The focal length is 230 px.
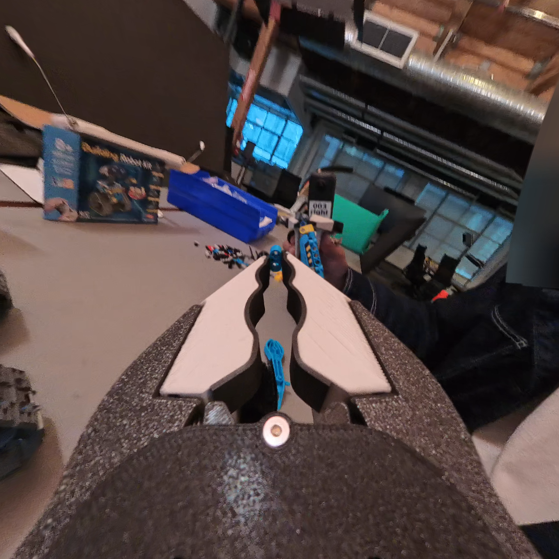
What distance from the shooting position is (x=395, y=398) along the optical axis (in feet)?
0.20

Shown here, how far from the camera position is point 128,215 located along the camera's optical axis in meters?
0.44

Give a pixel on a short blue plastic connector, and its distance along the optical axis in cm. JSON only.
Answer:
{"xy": [275, 260], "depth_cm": 14.0}

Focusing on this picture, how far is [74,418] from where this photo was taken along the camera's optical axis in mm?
161

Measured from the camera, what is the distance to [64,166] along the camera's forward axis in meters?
0.33

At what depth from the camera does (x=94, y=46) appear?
34.0cm

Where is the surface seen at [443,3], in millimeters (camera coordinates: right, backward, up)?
(1963, -2802, 3299)

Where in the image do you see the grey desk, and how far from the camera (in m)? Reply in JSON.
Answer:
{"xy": [90, 287], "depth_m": 0.267}

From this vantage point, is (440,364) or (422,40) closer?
(440,364)

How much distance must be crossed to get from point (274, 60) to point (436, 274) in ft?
17.15

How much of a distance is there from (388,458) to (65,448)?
195 mm

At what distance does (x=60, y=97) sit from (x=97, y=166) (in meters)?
0.09

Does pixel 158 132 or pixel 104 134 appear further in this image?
pixel 158 132

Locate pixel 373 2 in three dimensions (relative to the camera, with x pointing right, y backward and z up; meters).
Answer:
(1.289, -3.200, 3.784)

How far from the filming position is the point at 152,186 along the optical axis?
46.1 centimetres

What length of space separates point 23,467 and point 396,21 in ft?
16.66

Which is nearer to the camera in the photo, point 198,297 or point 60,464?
point 60,464

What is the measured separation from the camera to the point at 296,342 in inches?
3.07

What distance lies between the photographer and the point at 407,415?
58 mm
